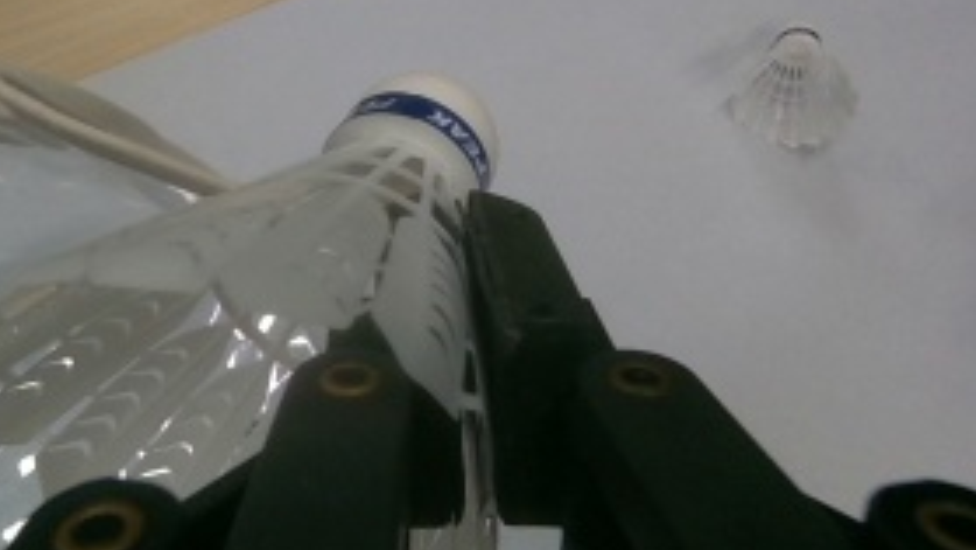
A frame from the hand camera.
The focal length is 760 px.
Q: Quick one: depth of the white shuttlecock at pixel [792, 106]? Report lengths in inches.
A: Looking through the camera, the white shuttlecock at pixel [792, 106] is about 17.8 in away.
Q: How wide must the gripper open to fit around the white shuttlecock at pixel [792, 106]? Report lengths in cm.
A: To grasp the white shuttlecock at pixel [792, 106], the gripper must open about 5.8 cm.
